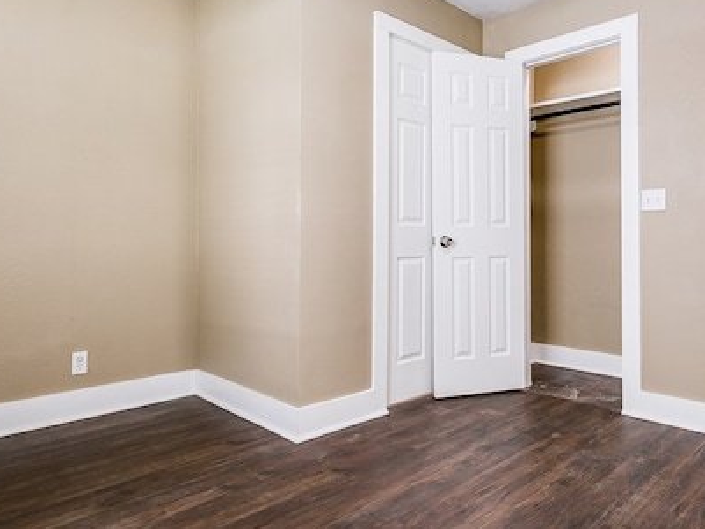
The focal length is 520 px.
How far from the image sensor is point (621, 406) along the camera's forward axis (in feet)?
10.4

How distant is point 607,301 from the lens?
3950 mm

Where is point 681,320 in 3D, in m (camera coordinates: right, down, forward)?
(1.84, 0.31, 2.87)

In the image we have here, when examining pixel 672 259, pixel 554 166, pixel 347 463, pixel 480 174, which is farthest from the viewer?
pixel 554 166

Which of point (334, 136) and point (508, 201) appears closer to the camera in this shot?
point (334, 136)

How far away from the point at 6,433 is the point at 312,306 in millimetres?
1723

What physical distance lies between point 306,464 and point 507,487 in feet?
2.91

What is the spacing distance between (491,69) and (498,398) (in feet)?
7.25

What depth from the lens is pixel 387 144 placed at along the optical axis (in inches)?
121

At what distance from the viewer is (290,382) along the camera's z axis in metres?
2.80

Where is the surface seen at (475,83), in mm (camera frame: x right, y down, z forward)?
(836, -1226, 3428)

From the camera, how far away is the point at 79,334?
3.08 m

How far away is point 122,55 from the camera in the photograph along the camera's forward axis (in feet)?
10.4

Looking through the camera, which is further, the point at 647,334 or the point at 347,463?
the point at 647,334

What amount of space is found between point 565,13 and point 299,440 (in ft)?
10.2

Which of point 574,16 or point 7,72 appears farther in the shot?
point 574,16

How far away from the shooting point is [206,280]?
138 inches

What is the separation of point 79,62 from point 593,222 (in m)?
3.71

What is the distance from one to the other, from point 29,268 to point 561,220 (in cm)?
372

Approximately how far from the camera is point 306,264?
2.77 m

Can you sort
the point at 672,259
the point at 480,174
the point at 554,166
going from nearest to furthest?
the point at 672,259 < the point at 480,174 < the point at 554,166

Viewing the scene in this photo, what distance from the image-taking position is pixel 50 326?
117 inches

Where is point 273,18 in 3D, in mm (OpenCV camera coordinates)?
(-439, -1382, 2863)
